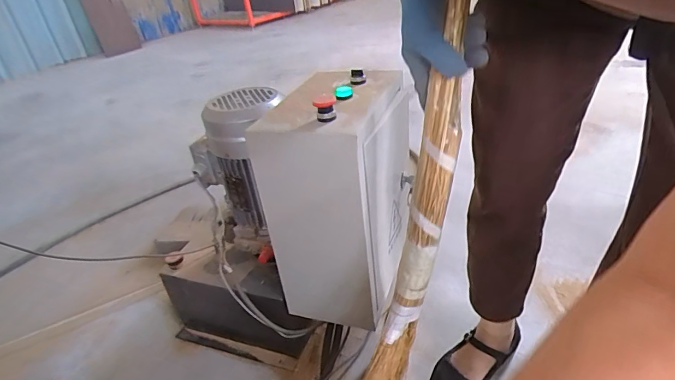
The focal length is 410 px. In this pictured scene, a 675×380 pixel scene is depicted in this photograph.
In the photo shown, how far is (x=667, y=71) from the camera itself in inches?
17.79

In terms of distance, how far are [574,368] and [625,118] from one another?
3.478 feet

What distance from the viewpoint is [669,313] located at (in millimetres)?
238

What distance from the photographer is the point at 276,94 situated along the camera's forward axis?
0.78 m

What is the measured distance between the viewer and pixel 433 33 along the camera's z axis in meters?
0.46

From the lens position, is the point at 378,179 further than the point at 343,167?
Yes

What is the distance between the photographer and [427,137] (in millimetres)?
513

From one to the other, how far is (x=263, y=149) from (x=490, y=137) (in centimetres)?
31.9

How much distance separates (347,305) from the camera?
0.75m

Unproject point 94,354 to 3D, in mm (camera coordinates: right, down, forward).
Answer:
(-612, 414, 1029)

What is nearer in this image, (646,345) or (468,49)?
(646,345)

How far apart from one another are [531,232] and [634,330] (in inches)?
16.73

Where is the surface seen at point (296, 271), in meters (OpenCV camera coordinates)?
(-0.076, 0.151, 0.757)

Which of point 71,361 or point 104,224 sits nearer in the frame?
point 71,361

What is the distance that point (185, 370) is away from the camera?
36.35 inches

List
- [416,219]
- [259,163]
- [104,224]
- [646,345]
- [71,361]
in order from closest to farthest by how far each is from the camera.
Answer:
[646,345]
[416,219]
[259,163]
[71,361]
[104,224]

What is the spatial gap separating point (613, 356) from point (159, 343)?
1038mm

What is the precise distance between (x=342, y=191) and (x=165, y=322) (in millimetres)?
755

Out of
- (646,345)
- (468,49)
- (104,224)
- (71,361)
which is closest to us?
(646,345)

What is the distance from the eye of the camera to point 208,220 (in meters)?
1.39

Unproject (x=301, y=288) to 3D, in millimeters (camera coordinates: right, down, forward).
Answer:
(-69, 186, 777)

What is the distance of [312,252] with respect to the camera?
2.330ft

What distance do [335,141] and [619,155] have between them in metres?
0.89
